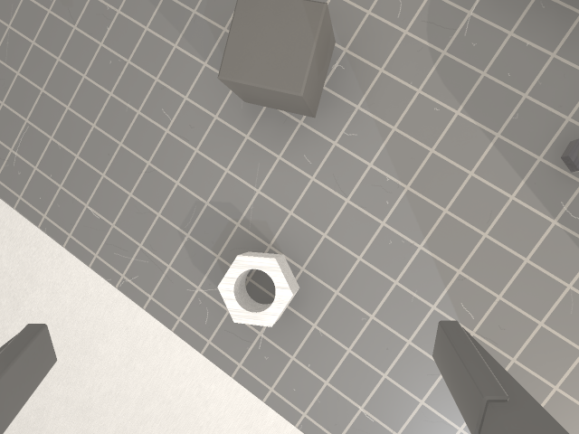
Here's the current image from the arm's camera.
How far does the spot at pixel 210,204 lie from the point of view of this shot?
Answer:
24.4 cm.
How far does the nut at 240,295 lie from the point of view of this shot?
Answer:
22.8 cm.
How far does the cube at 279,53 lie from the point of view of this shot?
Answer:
18.7 cm.
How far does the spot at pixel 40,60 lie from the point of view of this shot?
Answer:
26.9 cm.
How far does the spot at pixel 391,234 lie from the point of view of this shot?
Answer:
22.1 cm.
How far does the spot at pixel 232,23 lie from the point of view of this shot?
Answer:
19.2 cm.
